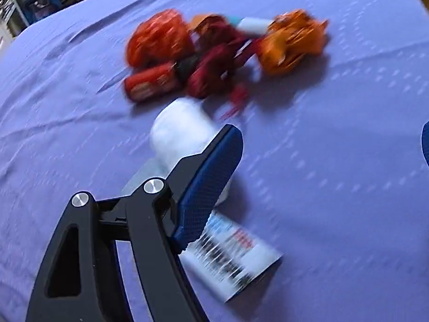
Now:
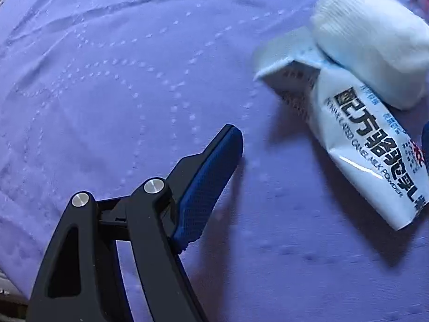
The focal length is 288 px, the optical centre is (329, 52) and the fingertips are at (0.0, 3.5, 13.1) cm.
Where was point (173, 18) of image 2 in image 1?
[83, 138]
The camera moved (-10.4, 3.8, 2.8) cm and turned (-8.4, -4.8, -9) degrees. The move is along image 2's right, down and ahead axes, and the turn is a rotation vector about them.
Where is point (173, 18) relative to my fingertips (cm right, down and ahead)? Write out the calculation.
Same point in image 1: (83, 138)
Lens distortion: too large to triangulate
Estimated depth ≈ 17.2 cm
Right of the camera ≈ -10.4 cm
Down from the camera ≈ -2.3 cm
From the fingertips = (right, down, depth) − fingertips = (-10.4, -2.3, 17.2) − (0.0, 3.5, 13.1) = (-10.4, -5.8, 4.1) cm
Is that point where the fingertips would close? no
